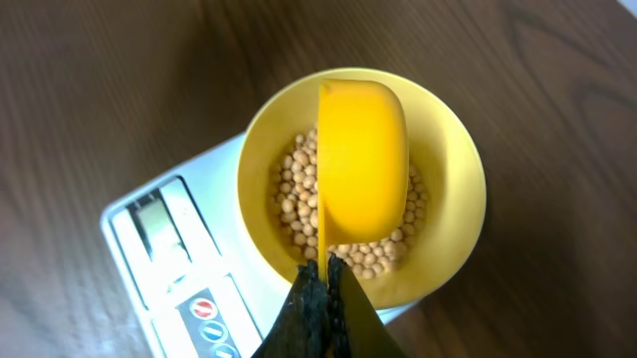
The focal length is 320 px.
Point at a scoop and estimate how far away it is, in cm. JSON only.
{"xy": [363, 149], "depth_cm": 10.2}
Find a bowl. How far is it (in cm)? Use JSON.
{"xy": [443, 153], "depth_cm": 17.1}
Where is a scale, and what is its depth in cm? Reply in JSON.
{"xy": [206, 289], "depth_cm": 19.6}
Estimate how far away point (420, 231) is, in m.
0.182
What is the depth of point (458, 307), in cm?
21.8
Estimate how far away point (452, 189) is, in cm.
16.6
